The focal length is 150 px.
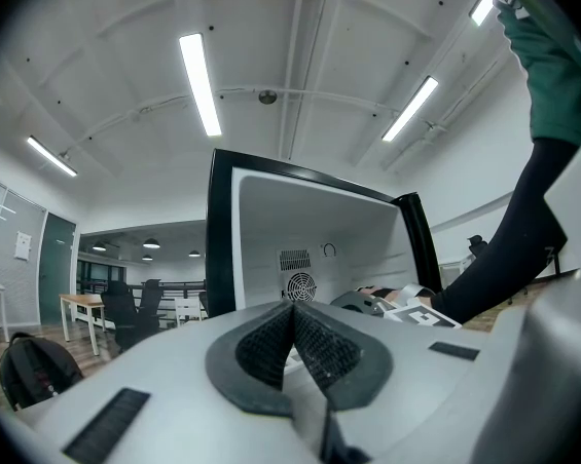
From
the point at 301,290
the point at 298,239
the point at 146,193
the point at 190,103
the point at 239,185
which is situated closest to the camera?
the point at 239,185

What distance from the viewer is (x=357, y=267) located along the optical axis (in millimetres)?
419

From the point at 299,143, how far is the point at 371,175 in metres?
1.923

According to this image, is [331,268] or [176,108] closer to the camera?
[331,268]

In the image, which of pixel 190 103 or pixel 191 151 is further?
pixel 191 151

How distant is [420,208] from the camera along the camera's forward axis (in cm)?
30.1

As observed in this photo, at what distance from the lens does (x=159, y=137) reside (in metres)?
1.996

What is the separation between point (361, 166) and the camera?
129.75 inches

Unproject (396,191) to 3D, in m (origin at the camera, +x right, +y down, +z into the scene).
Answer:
(2.643, -0.998, 3.364)

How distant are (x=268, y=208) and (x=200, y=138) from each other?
121.73 inches

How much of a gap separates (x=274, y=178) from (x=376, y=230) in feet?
1.048

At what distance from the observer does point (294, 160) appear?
302.2 cm

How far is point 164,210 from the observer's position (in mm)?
2366

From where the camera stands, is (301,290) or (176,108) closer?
(301,290)

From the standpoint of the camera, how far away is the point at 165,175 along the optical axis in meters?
2.443

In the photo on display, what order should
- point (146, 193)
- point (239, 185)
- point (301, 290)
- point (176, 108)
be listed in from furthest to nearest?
point (146, 193) > point (176, 108) > point (301, 290) > point (239, 185)

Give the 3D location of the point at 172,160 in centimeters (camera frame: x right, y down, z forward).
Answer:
(-239.4, -143.6, 250.4)

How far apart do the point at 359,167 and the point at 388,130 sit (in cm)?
148.4

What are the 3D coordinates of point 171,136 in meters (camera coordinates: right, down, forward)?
(-2.124, -1.702, 2.064)

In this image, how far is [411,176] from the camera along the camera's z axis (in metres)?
2.993

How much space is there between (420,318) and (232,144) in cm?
326.6

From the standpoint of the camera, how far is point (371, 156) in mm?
3043

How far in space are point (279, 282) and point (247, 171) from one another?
265 millimetres
